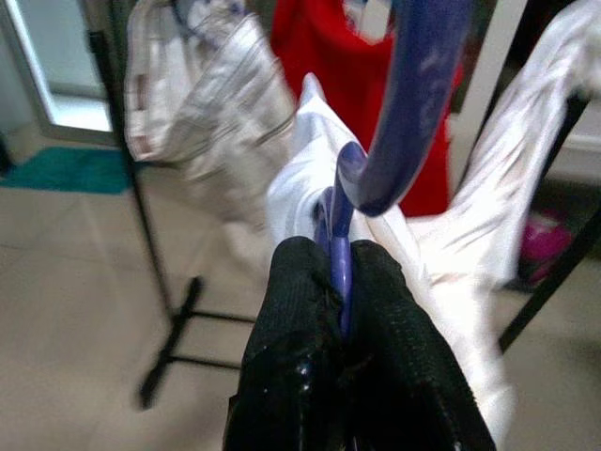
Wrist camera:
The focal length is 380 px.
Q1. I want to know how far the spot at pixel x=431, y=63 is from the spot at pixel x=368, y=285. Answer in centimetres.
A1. Around 4.0 cm.

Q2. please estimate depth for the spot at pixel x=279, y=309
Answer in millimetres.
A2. The depth is 65 mm.

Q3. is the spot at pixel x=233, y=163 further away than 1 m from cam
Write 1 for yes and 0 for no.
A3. 0

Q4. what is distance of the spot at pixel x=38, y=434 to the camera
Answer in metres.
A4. About 0.799 m from the camera.

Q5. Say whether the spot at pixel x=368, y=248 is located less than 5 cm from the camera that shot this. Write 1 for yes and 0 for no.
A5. 0

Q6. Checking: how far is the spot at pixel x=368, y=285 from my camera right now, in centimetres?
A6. It's 7.3 cm away.

